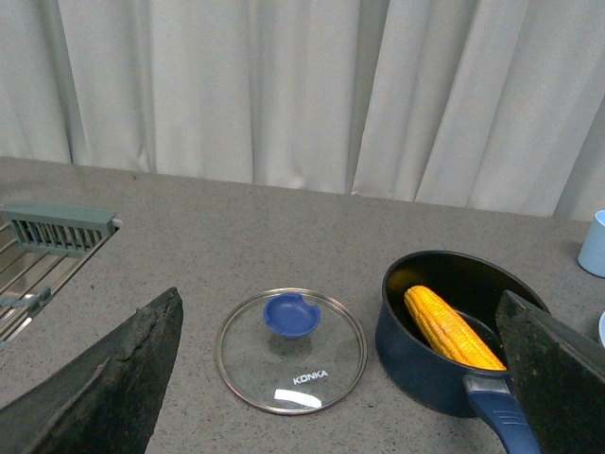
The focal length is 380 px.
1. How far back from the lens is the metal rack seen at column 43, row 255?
63.0 centimetres
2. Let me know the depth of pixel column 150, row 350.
8.0 centimetres
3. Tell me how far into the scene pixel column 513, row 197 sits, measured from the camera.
70.5 centimetres
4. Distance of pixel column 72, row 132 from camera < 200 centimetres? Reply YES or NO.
YES
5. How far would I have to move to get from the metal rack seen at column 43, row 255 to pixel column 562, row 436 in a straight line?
73.8 centimetres
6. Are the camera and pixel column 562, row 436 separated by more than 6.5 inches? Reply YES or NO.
NO
